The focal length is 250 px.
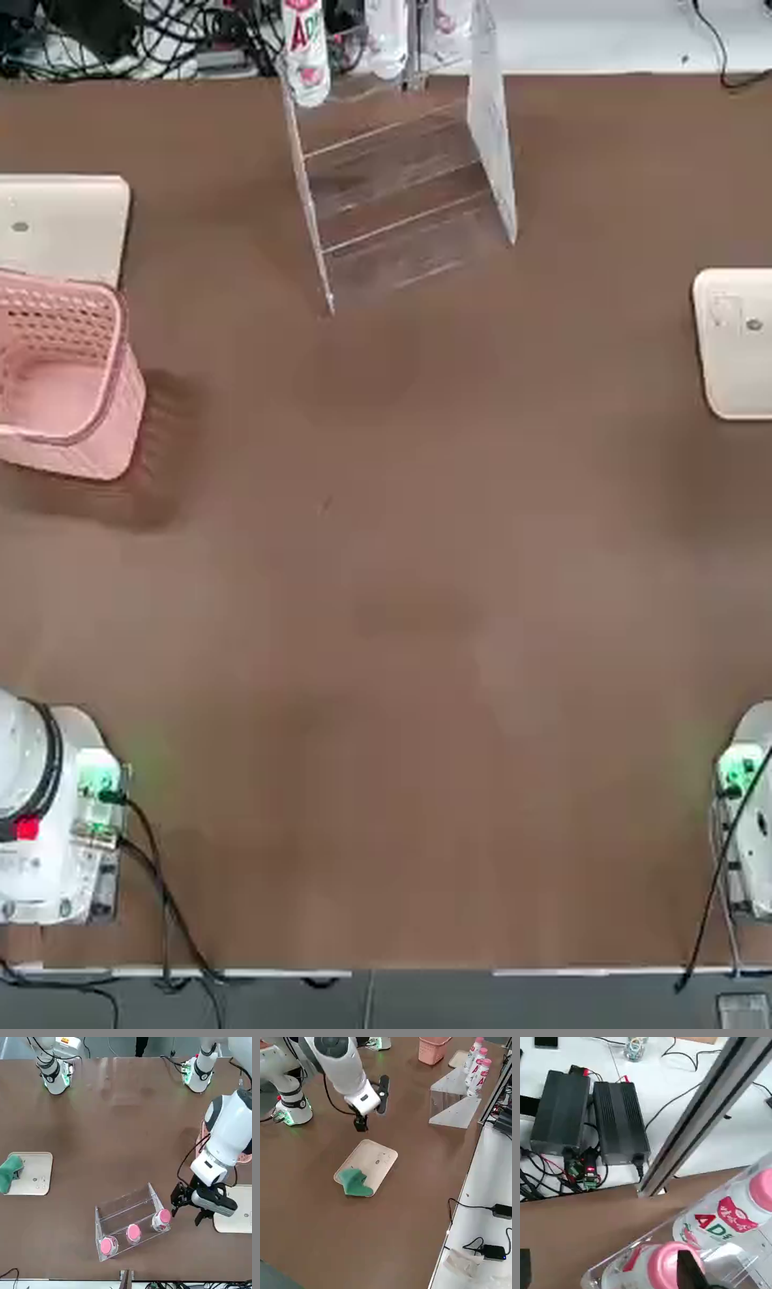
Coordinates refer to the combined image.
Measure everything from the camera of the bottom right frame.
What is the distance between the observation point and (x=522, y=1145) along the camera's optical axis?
61.3 centimetres

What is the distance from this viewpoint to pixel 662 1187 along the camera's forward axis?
597mm

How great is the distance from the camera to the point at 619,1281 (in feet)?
0.776

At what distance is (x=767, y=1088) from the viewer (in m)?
0.990

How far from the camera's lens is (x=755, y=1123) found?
34.60 inches

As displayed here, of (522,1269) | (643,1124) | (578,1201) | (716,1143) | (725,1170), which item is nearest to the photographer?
(522,1269)

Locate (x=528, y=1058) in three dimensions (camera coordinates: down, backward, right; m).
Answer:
(-0.331, -0.761, -0.368)

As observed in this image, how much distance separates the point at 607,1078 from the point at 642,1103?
14.1 cm

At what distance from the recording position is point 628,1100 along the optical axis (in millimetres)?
711

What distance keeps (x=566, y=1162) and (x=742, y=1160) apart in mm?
517

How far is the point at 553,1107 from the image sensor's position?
627 millimetres

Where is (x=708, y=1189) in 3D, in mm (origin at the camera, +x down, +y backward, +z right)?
(71, -692, 165)

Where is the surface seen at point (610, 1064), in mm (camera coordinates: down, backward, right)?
(-328, -839, -119)

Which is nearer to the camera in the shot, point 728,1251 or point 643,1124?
point 728,1251

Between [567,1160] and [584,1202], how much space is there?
0.111 metres

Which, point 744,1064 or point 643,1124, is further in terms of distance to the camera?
point 643,1124

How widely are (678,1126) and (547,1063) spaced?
1.846 ft

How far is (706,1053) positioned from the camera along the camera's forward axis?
1.001 meters

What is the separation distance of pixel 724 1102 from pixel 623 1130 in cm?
34.9

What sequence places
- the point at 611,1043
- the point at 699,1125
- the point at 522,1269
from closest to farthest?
the point at 522,1269 < the point at 699,1125 < the point at 611,1043

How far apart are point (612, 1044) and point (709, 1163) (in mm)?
536

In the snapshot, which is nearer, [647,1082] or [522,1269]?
[522,1269]

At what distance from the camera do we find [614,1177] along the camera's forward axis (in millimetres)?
644
